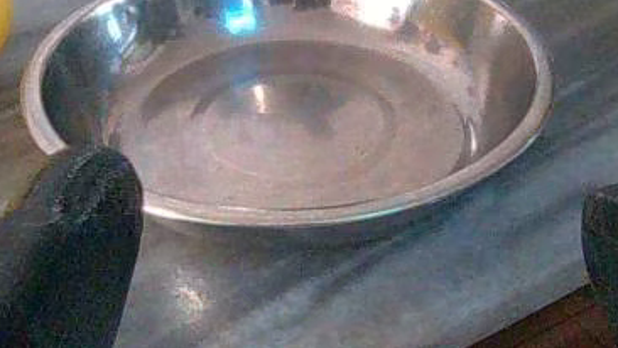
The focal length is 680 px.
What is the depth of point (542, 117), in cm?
18.6
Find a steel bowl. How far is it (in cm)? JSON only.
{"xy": [298, 95], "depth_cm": 24.6}
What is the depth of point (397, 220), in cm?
17.4
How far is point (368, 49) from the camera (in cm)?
26.2
